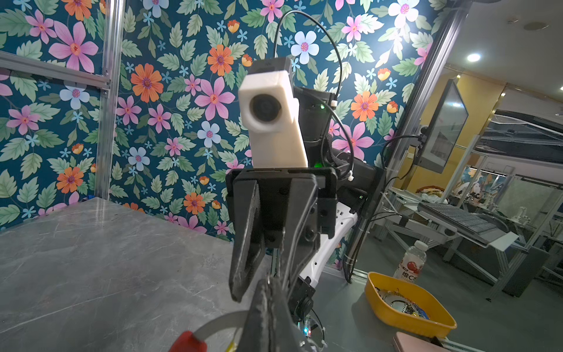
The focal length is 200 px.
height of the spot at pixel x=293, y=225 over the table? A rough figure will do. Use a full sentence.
Measured up from the table, the spot at pixel x=293, y=225 is at 384 millimeters.
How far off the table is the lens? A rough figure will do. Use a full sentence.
The camera is 444 millimeters above the table.
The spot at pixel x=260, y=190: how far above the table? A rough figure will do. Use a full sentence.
Measured up from the table, the spot at pixel x=260, y=190 is at 388 millimeters.
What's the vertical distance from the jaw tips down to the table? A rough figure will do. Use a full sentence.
The fingertips are 372 millimeters off the table.
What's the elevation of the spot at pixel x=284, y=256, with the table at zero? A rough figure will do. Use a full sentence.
Measured up from the table, the spot at pixel x=284, y=256 is at 373 millimeters.
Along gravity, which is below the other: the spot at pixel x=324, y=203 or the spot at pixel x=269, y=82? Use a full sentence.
Of the spot at pixel x=324, y=203 and the spot at pixel x=269, y=82, the spot at pixel x=324, y=203 is lower.
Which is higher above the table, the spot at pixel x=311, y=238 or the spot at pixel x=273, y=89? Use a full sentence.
The one that's higher is the spot at pixel x=273, y=89.
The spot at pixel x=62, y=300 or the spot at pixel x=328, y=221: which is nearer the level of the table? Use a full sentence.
The one that's lower is the spot at pixel x=62, y=300.
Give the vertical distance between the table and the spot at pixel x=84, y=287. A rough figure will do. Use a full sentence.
The spot at pixel x=84, y=287 is 0 millimeters above the table.
